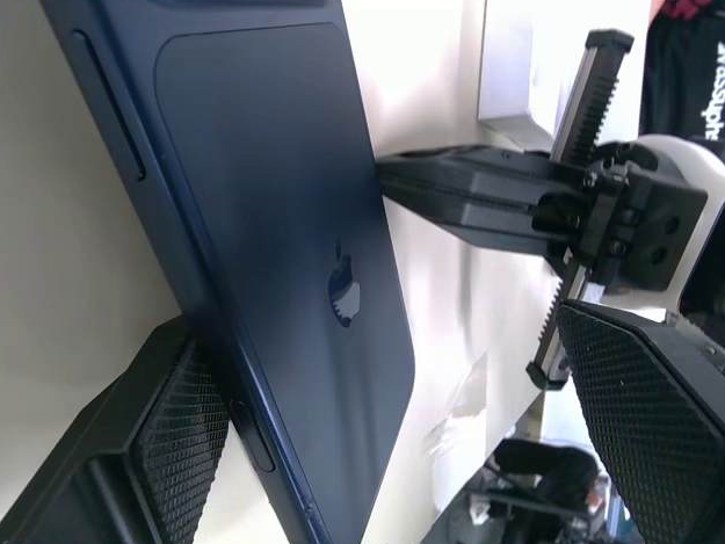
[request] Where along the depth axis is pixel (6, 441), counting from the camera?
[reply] About 0.071 m.
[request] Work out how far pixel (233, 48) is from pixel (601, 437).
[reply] About 0.093 m.
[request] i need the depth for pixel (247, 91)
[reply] About 0.078 m.
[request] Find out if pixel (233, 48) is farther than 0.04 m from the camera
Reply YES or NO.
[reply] YES.
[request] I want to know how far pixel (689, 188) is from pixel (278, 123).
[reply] About 0.120 m.
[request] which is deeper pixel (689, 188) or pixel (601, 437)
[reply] Pixel (689, 188).
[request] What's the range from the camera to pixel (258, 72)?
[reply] About 0.080 m.
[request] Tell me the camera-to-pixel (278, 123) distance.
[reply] About 0.085 m.
